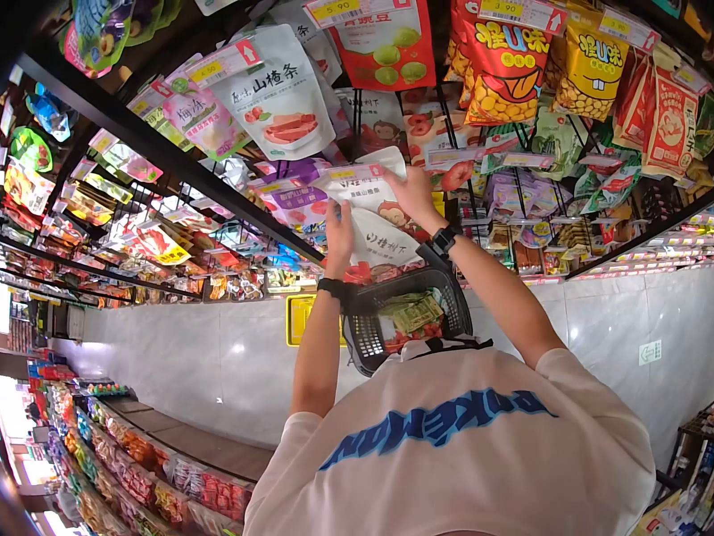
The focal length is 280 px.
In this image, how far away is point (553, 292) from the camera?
139.4 cm

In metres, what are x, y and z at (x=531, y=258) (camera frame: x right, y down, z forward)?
(0.939, -0.062, 1.272)

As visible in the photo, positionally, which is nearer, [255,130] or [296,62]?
[296,62]

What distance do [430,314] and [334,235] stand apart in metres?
1.00

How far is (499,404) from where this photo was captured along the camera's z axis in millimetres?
236

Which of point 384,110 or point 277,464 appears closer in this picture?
point 277,464

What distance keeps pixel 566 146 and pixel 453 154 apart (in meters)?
0.35

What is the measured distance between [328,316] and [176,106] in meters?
0.47

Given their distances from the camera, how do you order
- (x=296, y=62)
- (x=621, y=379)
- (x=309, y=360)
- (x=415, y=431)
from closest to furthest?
1. (x=415, y=431)
2. (x=296, y=62)
3. (x=309, y=360)
4. (x=621, y=379)

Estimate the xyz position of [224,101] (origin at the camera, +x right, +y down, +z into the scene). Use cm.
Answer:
(-20.1, -24.9, 32.1)

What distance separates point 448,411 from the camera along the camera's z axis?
26.4 cm

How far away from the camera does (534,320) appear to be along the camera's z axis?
0.34 metres

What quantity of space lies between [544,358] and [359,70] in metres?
0.55

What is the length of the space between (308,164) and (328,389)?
0.44 metres

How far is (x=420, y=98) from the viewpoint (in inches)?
21.07

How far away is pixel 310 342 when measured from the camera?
463 mm

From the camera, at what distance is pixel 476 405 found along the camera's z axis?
0.25 meters

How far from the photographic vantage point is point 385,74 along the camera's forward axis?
0.40m

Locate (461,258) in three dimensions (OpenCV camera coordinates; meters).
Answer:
(0.168, -0.017, 0.423)

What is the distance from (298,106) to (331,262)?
11.84 inches

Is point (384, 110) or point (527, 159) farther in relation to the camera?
point (384, 110)

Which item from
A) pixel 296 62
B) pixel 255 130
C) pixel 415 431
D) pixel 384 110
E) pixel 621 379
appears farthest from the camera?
pixel 621 379

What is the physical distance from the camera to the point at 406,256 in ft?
2.02
